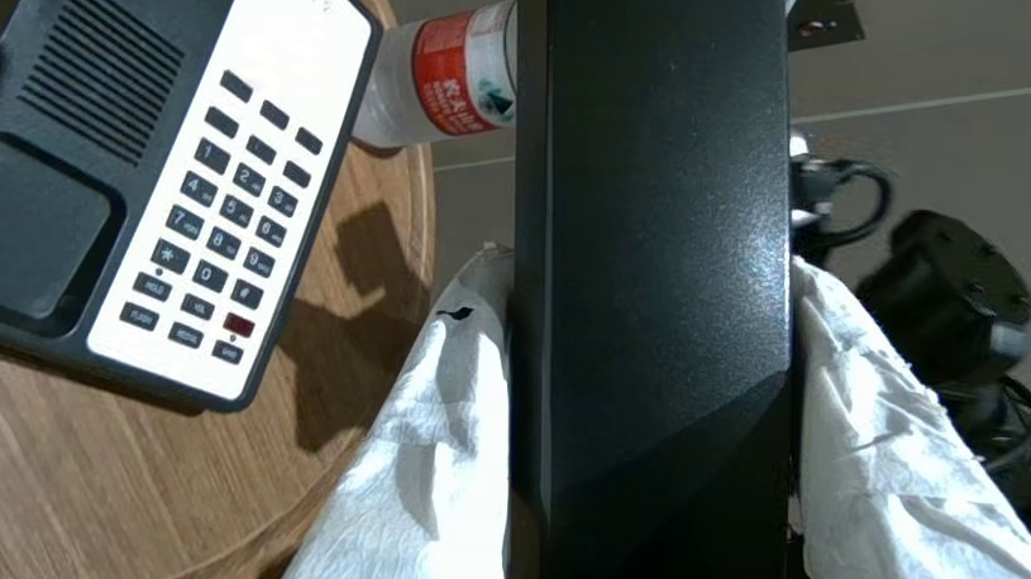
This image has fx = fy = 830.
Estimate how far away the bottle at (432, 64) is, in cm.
41.8
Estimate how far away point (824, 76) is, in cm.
92.3
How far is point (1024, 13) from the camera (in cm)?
77.5
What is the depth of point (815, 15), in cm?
79.0
